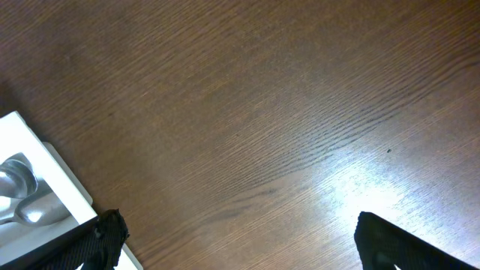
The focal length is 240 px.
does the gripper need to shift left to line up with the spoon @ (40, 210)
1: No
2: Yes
2
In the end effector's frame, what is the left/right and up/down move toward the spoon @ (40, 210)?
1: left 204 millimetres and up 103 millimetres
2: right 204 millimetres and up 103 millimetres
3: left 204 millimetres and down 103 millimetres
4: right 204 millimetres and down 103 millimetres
3
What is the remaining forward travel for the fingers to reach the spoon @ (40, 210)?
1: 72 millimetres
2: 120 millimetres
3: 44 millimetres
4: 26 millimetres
2
